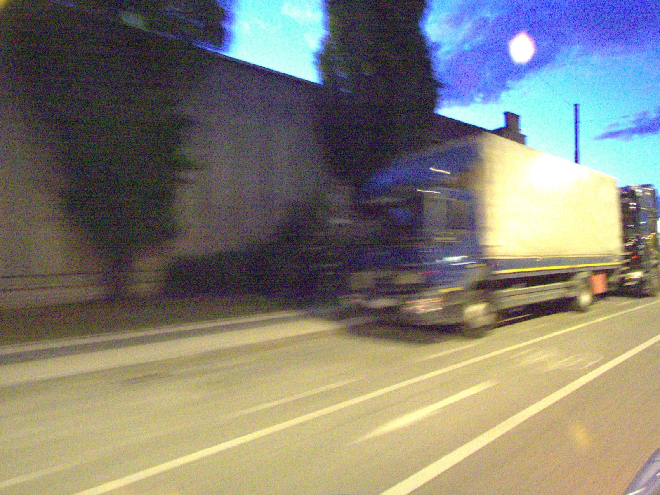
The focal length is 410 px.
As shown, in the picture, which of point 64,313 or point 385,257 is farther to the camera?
point 64,313

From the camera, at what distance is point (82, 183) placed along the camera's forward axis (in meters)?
10.5

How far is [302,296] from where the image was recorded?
12675 mm

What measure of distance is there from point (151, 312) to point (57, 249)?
3.64 m

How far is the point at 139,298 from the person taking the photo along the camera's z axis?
12.2 metres

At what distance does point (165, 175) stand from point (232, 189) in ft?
10.9

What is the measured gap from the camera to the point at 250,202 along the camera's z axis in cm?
1496

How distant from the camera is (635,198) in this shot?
42.3 feet

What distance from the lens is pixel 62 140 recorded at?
11.5 m

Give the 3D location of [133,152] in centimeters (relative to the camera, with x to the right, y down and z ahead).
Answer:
(-512, -239, 1085)

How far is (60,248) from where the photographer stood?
11496mm

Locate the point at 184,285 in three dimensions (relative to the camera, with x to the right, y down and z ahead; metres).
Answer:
(-4.36, 1.09, 12.47)

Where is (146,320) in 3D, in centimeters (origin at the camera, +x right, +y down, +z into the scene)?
(-392, 150, 892)

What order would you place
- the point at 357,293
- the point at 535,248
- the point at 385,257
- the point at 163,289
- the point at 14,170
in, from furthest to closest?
the point at 163,289
the point at 14,170
the point at 535,248
the point at 357,293
the point at 385,257

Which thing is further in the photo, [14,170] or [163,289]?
[163,289]

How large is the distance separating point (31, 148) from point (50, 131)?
0.66 metres

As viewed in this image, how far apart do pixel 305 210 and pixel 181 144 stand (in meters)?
5.28

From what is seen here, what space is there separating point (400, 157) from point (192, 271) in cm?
727

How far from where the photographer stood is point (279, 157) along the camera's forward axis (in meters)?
15.8

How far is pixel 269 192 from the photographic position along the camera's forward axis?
15.5 meters

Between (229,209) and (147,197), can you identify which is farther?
(229,209)

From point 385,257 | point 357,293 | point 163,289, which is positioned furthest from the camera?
point 163,289

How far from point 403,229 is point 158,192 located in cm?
653
